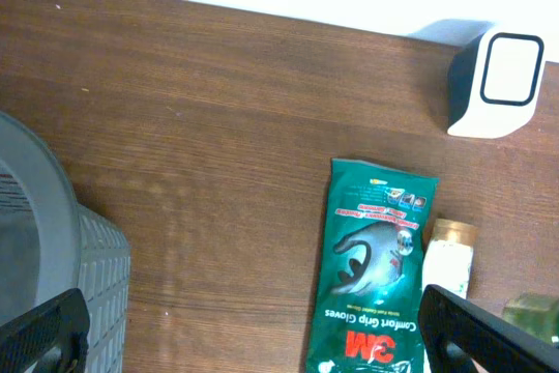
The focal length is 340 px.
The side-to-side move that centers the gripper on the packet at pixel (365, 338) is 13.3 centimeters to the right.
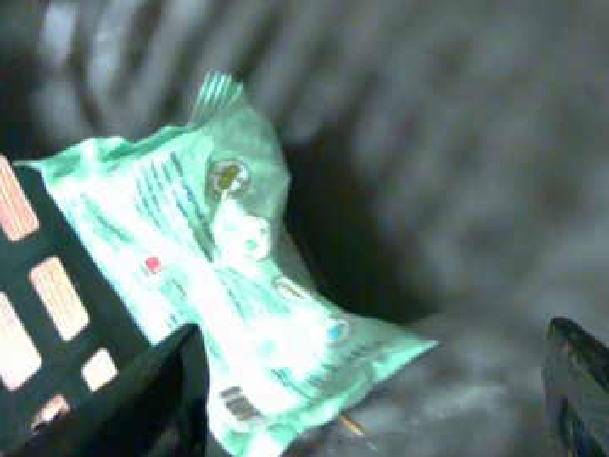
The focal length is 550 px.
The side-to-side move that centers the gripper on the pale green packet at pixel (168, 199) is 5.7 centimeters to the left.
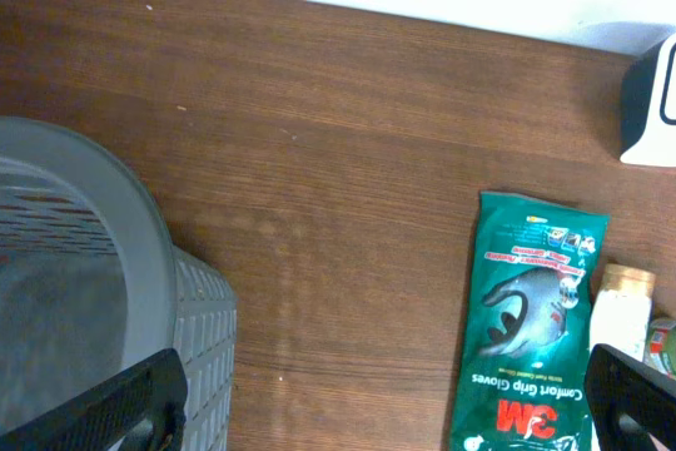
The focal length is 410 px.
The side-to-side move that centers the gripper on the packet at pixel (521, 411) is 13.3 centimeters to the right.
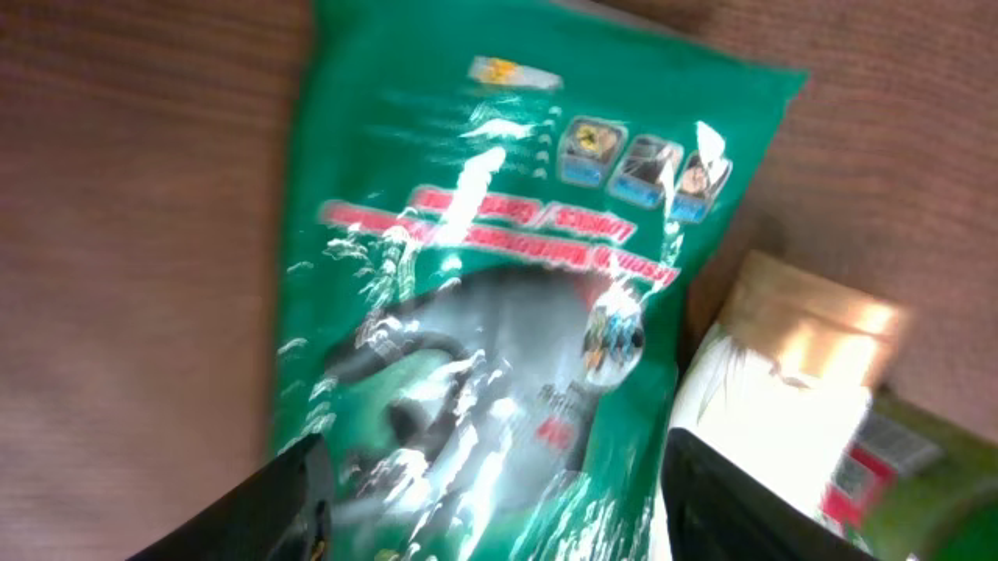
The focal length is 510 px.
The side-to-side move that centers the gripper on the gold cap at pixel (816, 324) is 9.3 centimeters to the right.
